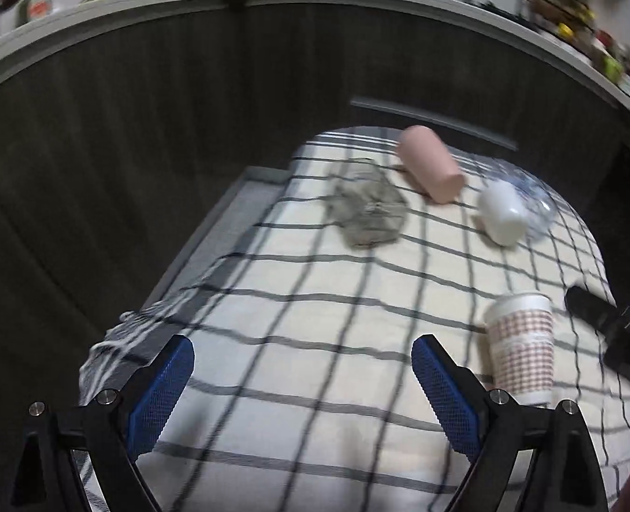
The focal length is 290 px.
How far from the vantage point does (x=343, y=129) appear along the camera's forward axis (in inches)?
20.40

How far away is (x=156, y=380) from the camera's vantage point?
2.91 inches

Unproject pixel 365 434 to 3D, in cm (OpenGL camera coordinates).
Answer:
(3.9, -13.3, -18.2)

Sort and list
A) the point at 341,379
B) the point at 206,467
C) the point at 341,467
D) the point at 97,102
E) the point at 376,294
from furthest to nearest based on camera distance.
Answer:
1. the point at 97,102
2. the point at 376,294
3. the point at 341,379
4. the point at 341,467
5. the point at 206,467

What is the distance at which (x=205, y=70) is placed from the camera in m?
0.65

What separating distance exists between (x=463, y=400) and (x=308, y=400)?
0.492 feet

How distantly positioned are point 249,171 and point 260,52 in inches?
20.22

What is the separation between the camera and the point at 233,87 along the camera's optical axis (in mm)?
819

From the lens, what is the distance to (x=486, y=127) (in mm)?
745

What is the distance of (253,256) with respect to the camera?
29.2 centimetres

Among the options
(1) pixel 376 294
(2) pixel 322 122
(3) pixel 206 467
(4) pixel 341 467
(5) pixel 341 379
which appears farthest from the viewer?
(2) pixel 322 122

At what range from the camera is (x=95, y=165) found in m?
0.42

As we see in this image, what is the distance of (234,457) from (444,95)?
0.97 meters

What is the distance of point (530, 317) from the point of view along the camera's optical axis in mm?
186

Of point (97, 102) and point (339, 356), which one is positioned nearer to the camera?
point (339, 356)

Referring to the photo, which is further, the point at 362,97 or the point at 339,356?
the point at 362,97

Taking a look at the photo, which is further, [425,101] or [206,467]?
[425,101]

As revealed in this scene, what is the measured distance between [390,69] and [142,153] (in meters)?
0.73

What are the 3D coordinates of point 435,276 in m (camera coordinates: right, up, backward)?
(0.130, -0.022, -0.290)

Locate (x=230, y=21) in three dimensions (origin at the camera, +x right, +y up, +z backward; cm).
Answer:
(-25.6, 74.1, -64.5)

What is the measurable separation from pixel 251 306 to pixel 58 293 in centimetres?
45.9

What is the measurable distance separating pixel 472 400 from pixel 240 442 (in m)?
0.15

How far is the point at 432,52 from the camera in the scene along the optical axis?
2.069 ft
